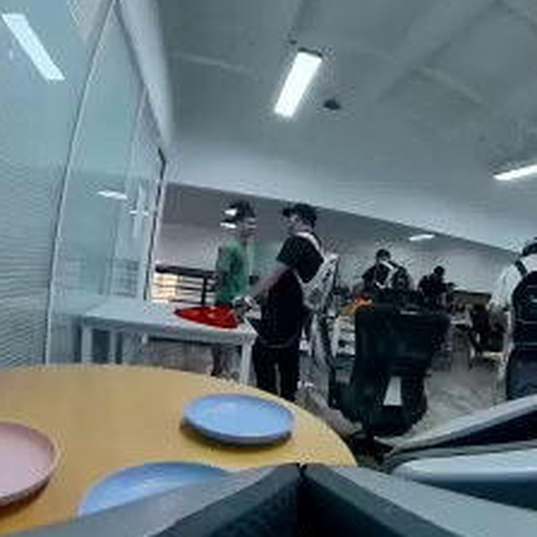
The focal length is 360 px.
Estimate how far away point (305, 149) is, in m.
5.509
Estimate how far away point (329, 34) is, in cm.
370.2
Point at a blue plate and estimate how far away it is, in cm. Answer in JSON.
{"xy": [231, 415], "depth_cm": 85.0}
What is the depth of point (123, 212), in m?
2.703
